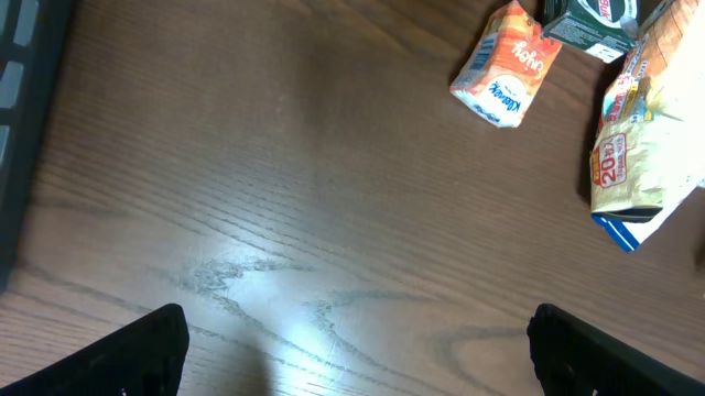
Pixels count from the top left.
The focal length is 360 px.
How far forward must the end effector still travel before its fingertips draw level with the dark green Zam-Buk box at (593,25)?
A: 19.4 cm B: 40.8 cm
A
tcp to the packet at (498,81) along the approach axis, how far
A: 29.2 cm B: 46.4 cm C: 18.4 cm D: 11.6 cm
C
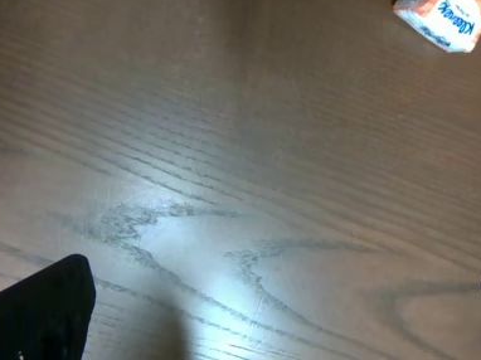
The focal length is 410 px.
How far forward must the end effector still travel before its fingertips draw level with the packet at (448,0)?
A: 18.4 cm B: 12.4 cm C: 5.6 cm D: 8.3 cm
A
